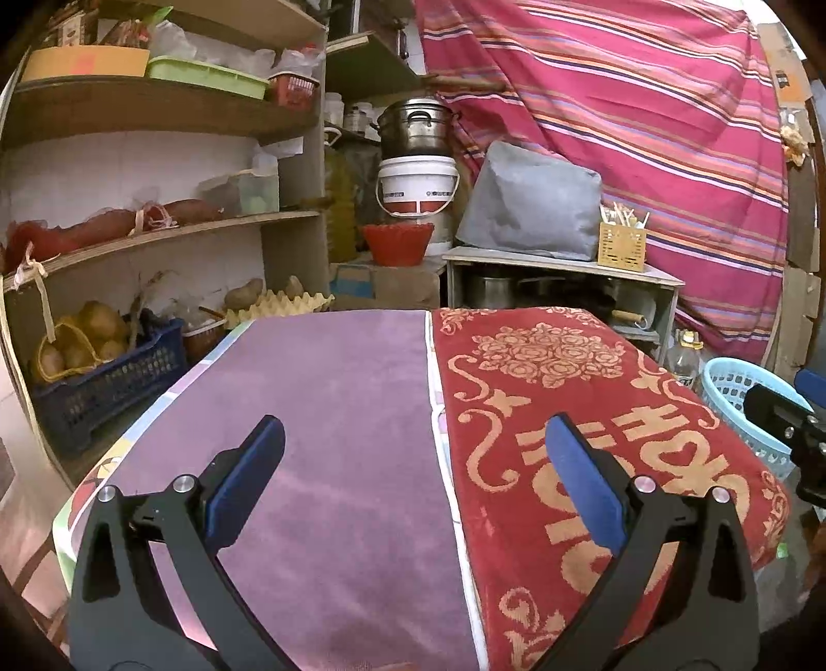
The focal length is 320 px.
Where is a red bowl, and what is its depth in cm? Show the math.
Position in the image: (394, 243)
Edge pixels: (368, 244), (427, 244)
Size in pixels = 427 - 368 = 59 px
Physical size: about 17.9 cm
Depth = focal length * physical size / size in pixels = 320 * 17.9 / 59 = 97.1 cm
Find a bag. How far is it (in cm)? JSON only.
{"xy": [531, 203], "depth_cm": 88.3}
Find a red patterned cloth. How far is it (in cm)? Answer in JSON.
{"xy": [511, 369], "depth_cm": 39.5}
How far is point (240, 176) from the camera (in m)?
0.61
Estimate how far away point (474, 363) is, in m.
0.42
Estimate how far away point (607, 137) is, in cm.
89.5
